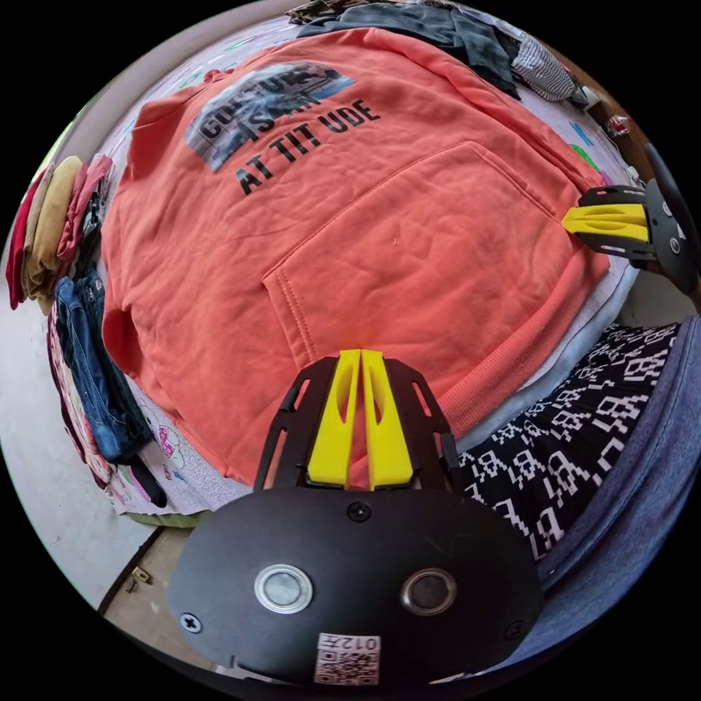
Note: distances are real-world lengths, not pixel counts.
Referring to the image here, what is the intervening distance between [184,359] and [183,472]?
23.6 centimetres

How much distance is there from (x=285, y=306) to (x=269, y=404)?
104 mm

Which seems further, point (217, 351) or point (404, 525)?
point (217, 351)

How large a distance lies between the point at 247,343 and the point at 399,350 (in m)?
0.156

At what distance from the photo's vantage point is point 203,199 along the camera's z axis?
0.171 m

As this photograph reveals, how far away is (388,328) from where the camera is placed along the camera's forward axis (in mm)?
192

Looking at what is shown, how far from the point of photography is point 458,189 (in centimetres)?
15.1

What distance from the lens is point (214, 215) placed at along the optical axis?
17.7 centimetres

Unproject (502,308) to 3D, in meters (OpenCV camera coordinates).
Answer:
(0.151, -0.049, 0.172)

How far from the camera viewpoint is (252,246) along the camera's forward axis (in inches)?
7.32

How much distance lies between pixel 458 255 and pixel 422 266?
38mm

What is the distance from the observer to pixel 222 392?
20.3 centimetres

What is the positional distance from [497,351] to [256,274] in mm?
262

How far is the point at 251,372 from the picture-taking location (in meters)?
0.203

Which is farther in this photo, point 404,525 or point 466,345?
point 466,345

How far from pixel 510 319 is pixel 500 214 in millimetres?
113

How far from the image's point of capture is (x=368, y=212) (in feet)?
0.568

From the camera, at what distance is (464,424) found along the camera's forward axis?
7.73 inches

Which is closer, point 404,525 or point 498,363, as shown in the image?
point 404,525

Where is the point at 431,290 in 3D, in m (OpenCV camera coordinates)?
(0.074, -0.062, 0.179)

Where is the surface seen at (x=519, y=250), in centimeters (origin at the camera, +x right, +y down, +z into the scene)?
(17.6, -11.2, 15.6)
